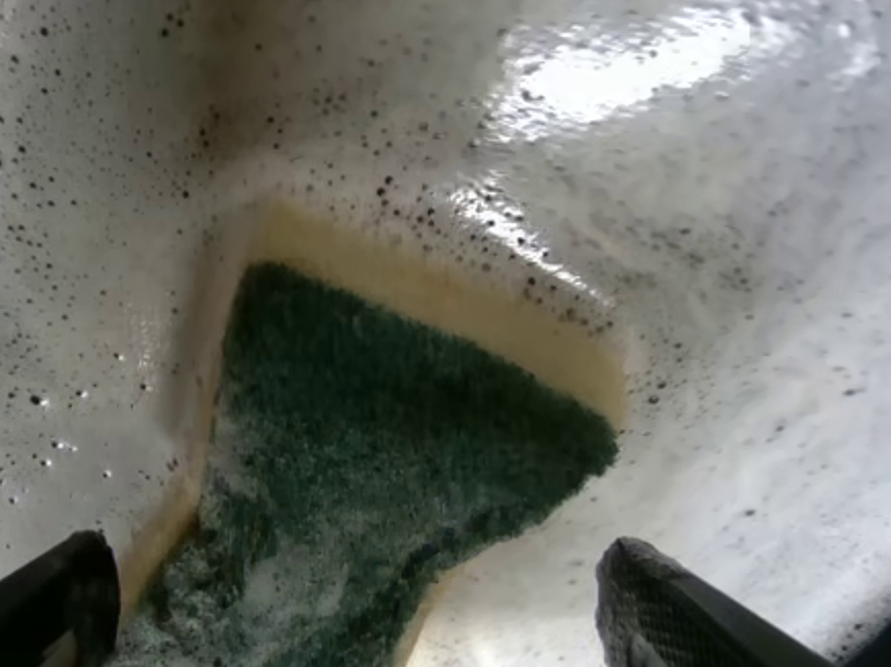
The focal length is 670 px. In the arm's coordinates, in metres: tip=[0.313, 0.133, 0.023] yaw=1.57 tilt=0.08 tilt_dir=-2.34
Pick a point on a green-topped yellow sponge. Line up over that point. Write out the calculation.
Green-topped yellow sponge: at (398, 455)
Spot straight below the gripper: (355, 529)
Error right in the image ~ 0.006 m
Error up in the image ~ 0.012 m
Image right, in the arm's axes = (cos(yaw), sin(yaw)) = (cos(1.57), sin(1.57)) = (0.001, 1.000)
Image up, in the arm's axes = (-sin(yaw), cos(yaw)) = (-1.000, 0.001)
Move = error right * image right + error up * image up = 0.006 * (0.001, 1.000) + 0.012 * (-1.000, 0.001) = (-0.012, 0.006) m
Goal = tip + move = (0.313, 0.133) + (-0.012, 0.006) = (0.301, 0.139) m
Distance to move = sqrt((-0.012)**2 + 0.006**2) = 0.013 m
Lined up already (within 0.02 m)? 0.013 < 0.02, so yes
